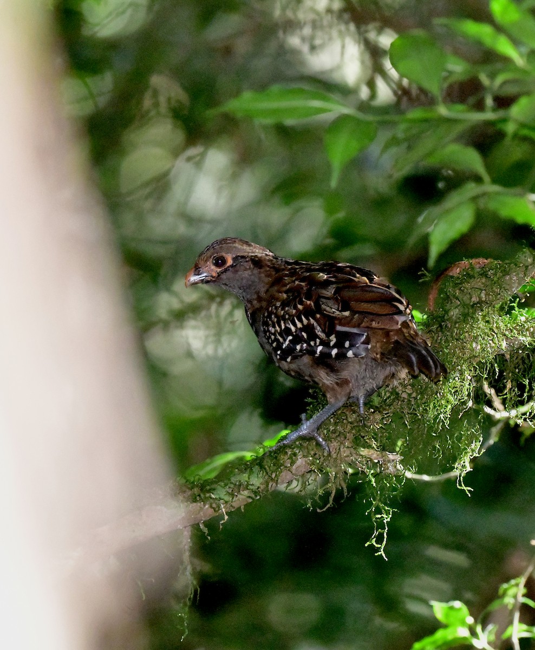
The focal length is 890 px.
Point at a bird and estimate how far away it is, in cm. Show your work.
Position in the image: (321, 323)
Edge pixels: (203, 251), (438, 379)
Apparent size = sqrt((438 - 203)^2 + (379 - 251)^2) = 268 px
Actual size ≈ 22.3 cm
Distance from the camera = focal length * actual size / apparent size = 890 * 22.3 / 268 = 74.1 cm
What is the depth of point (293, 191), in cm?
97.0
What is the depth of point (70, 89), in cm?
90.0
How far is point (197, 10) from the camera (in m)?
0.94
